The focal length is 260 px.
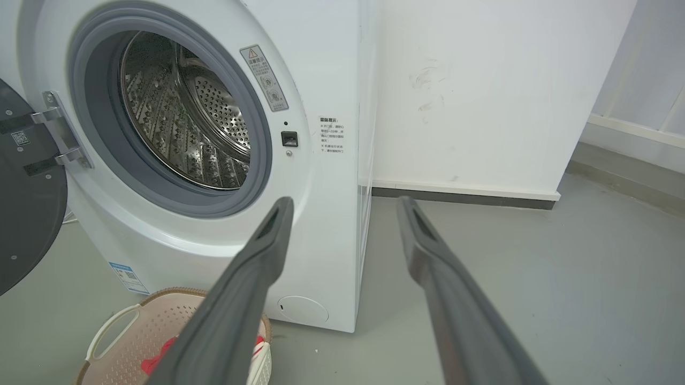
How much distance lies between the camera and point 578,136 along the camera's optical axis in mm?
811

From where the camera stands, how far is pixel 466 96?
2.694 feet

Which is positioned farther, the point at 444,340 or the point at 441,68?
the point at 441,68

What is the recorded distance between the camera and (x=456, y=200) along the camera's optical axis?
1.017m

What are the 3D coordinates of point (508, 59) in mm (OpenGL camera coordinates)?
(485, 375, -745)

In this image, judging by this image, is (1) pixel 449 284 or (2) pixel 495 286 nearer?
(1) pixel 449 284

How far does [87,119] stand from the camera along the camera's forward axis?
418 mm

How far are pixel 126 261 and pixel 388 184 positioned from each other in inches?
33.15

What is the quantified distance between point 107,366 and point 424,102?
3.294ft

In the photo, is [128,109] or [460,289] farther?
[128,109]

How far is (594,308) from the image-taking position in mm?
632

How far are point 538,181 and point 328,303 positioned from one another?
0.856 m

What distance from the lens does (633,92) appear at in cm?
106.5

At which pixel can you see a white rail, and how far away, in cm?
[632,129], 111.6 cm

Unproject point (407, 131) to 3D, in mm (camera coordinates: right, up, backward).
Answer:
(234, 202, -921)

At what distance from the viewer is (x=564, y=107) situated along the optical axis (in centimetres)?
77.8

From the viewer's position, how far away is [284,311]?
0.585 meters

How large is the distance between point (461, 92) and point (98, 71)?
0.875 metres
